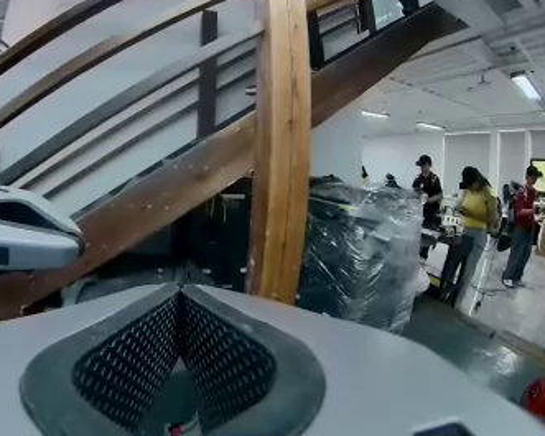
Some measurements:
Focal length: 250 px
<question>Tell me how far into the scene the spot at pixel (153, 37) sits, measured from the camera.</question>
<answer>1.62 m or so.</answer>
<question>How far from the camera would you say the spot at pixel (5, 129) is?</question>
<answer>1.18 m from the camera.</answer>
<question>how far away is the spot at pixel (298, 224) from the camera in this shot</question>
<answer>Depth: 0.92 m.</answer>
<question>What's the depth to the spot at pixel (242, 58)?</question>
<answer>Roughly 2.16 m from the viewpoint.</answer>
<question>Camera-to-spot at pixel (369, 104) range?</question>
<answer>It's roughly 4.44 m from the lens.</answer>
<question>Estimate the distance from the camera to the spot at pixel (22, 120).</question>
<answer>Its depth is about 1.24 m.</answer>
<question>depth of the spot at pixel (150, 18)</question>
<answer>Estimated at 0.56 m.</answer>
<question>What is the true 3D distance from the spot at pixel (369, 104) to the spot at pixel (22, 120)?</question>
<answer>Close to 5.20 m.</answer>
